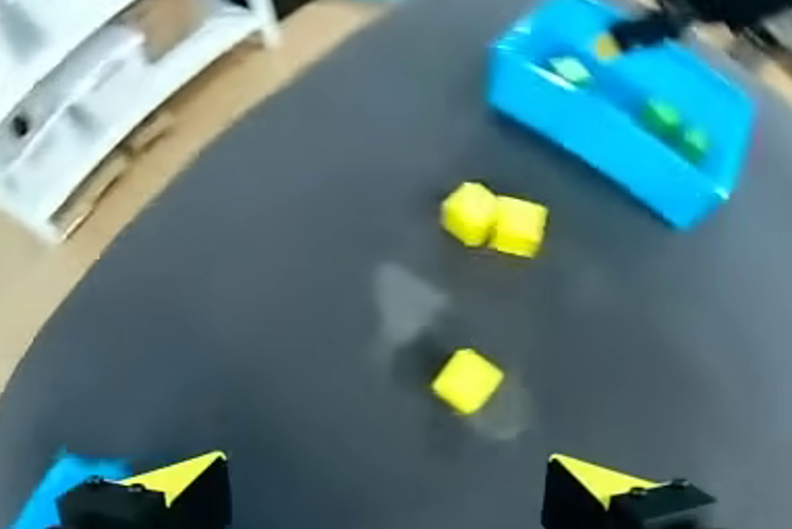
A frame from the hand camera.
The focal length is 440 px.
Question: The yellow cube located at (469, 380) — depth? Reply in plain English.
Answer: The yellow cube located at (469, 380) has a depth from the camera of 0.269 meters.

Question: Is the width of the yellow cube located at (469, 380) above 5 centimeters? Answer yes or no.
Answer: no

